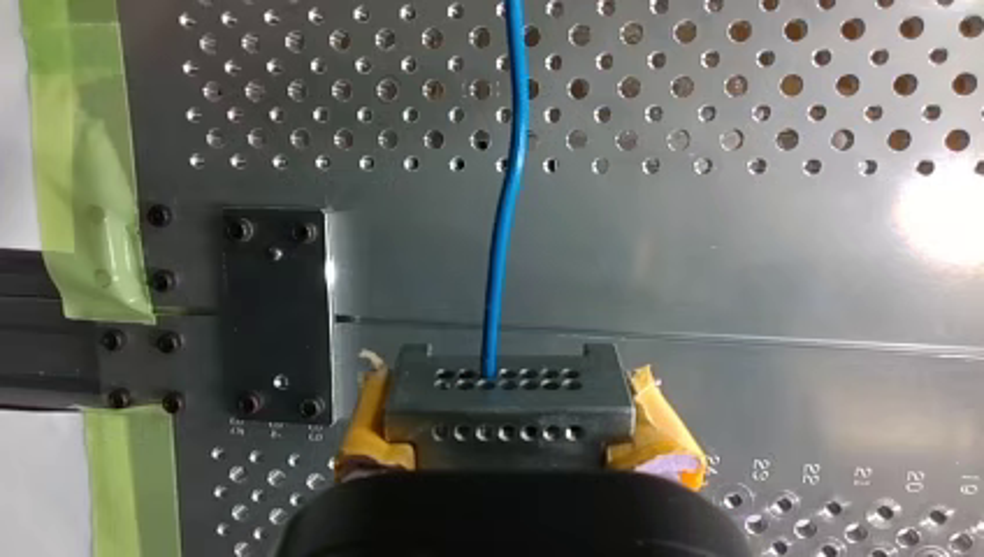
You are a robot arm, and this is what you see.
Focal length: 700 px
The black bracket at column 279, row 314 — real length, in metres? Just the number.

0.098

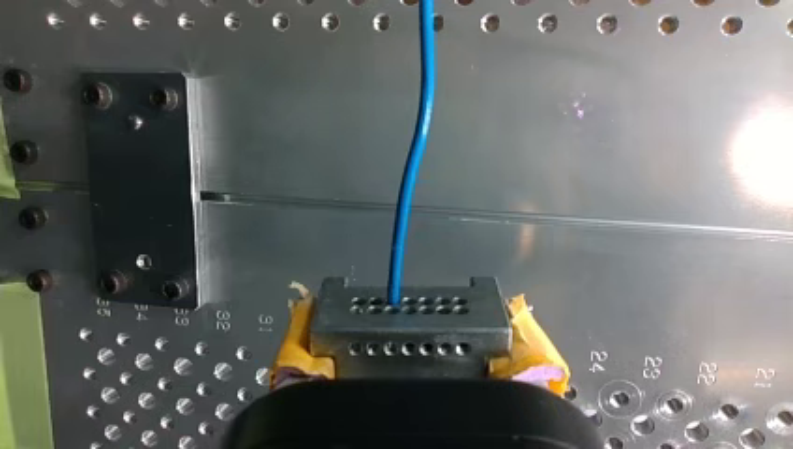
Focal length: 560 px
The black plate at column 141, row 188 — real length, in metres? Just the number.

0.098

